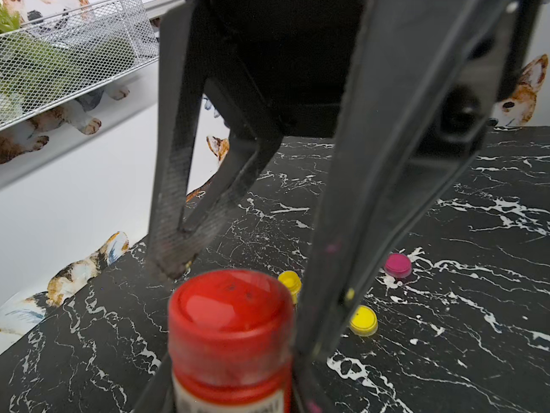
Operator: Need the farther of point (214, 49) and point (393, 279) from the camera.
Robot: Point (393, 279) is more distant.
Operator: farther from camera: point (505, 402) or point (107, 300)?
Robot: point (107, 300)
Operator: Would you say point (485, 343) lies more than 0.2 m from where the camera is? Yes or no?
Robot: Yes.
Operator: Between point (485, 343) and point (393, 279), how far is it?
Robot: My estimate is 0.108 m.
